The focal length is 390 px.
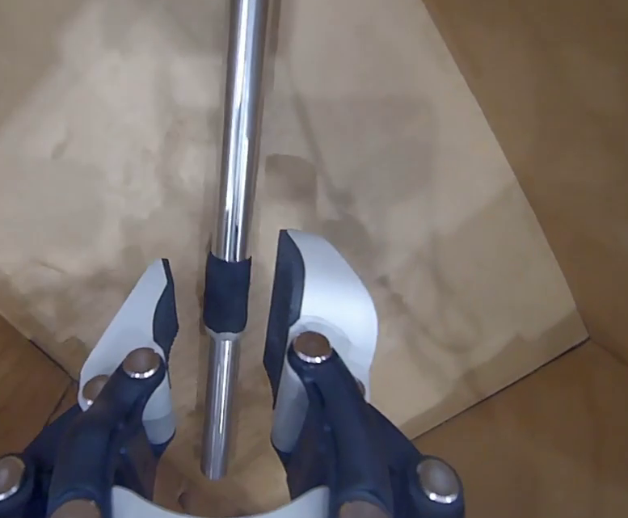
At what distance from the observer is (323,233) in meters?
0.17

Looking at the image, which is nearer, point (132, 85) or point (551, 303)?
point (132, 85)

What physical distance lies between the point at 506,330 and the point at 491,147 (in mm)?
91

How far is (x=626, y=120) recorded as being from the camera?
103mm

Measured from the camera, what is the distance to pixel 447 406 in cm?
22.2

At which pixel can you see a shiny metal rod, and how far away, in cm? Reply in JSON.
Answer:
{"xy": [242, 141], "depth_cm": 13.3}

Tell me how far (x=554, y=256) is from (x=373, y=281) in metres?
0.08

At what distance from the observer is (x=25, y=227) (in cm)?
14.5

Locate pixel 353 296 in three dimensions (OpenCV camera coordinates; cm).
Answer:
(0.9, 1.0, 10.2)

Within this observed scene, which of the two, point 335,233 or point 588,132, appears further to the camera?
point 335,233

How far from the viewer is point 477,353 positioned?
21.0 centimetres

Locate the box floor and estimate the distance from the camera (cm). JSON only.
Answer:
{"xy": [72, 158], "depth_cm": 13.8}

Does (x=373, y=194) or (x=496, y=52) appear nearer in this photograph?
(x=496, y=52)

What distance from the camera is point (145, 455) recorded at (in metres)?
0.08

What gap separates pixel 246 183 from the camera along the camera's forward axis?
5.49 inches

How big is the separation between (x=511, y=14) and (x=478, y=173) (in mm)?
70

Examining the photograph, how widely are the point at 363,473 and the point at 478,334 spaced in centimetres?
15.3

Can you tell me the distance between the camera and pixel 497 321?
0.668 feet

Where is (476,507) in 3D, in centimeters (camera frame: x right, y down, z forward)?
(7.2, 11.2, 19.2)
